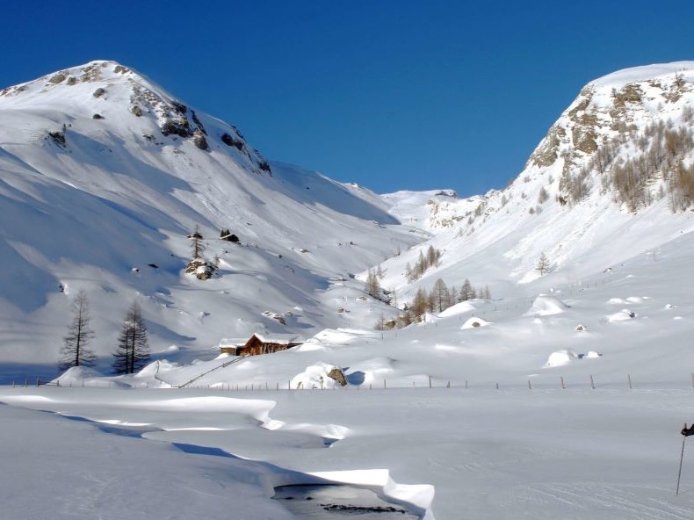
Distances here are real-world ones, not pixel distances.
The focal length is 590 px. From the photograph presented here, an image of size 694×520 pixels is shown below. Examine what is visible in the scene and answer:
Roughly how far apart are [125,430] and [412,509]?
700 inches

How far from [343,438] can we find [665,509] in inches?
654

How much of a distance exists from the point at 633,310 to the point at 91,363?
66.9m

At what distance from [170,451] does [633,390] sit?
73.4 feet

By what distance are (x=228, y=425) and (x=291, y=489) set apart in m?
14.0

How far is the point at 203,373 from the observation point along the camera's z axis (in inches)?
2554

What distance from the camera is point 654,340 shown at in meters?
44.2

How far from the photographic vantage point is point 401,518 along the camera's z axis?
14271mm

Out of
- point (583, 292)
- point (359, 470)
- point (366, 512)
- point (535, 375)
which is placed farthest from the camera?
point (583, 292)

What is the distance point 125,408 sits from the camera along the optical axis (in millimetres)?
42809

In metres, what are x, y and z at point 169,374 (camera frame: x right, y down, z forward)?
(-19.82, 12.89, 67.13)

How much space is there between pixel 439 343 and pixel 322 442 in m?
31.3

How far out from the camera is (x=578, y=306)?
58.1 metres

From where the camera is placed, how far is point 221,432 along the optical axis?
27.3 metres

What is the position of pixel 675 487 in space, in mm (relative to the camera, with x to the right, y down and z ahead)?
(6918, 4797, 12184)

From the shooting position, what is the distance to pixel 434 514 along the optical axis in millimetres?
12458

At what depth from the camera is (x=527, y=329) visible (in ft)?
177

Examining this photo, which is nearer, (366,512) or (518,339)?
(366,512)

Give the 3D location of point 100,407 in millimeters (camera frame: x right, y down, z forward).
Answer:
(-17695, 10603, 43153)

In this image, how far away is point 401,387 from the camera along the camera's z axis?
4451cm

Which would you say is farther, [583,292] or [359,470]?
[583,292]

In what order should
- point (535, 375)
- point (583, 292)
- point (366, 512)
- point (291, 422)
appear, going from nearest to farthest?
point (366, 512)
point (291, 422)
point (535, 375)
point (583, 292)
